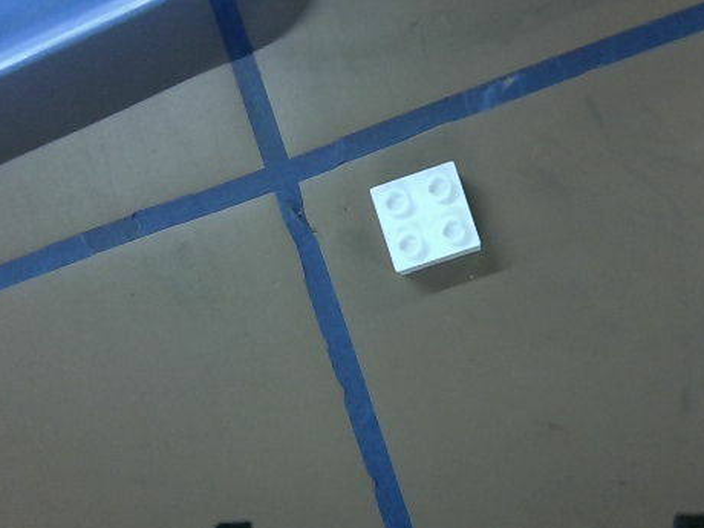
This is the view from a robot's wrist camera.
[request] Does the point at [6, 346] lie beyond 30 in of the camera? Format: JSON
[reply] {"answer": false}
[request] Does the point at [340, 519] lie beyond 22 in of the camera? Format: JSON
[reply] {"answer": false}
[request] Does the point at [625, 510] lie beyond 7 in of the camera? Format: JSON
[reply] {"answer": true}
